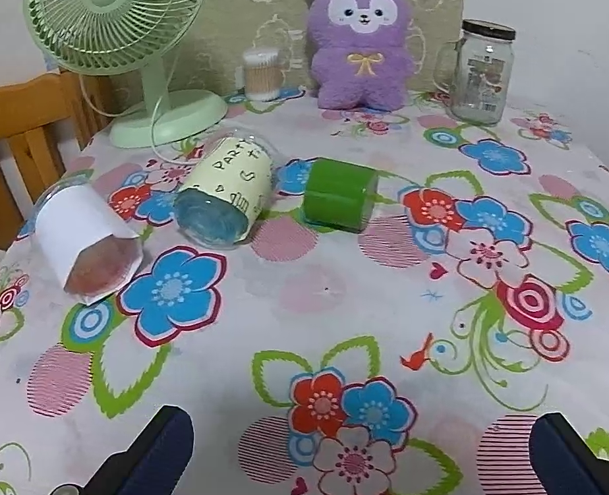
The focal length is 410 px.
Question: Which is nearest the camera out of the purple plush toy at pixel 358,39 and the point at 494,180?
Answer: Looks like the point at 494,180.

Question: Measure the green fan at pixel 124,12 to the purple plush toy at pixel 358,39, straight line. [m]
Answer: Best guess: 0.290 meters.

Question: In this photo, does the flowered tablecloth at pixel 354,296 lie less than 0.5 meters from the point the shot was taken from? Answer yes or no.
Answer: Yes

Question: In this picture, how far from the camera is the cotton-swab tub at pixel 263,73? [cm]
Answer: That's 55.5 centimeters.

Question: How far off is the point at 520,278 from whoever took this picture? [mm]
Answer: Its depth is about 271 millimeters.

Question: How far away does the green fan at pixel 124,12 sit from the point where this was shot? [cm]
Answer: 34.6 centimeters or so.

